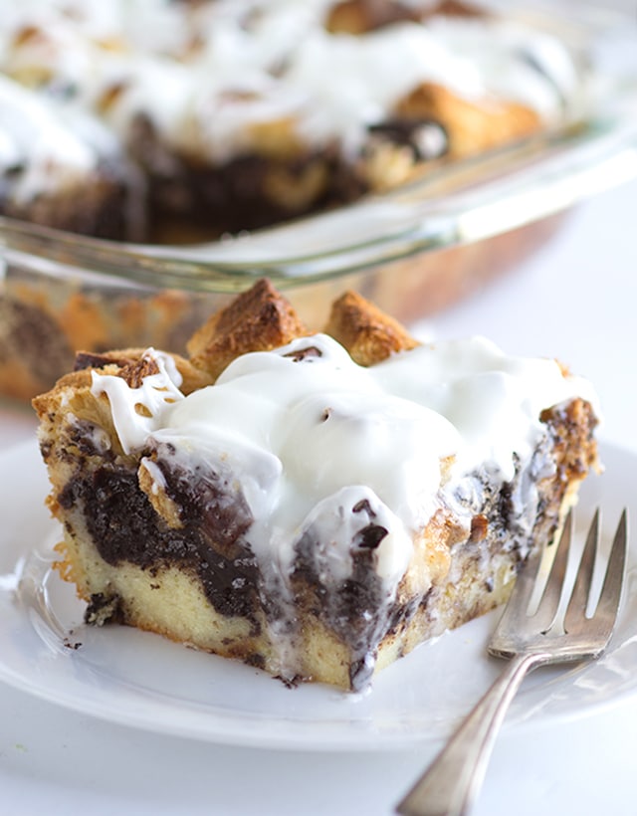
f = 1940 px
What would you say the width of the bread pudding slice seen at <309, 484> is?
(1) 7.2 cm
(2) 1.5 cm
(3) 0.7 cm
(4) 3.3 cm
1
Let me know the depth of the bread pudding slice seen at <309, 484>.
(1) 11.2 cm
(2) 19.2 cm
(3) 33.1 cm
3
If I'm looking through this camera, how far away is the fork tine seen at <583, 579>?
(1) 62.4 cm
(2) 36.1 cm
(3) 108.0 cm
2
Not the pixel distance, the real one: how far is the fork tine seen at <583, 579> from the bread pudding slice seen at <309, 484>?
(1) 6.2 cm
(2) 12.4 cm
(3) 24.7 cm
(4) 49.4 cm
1
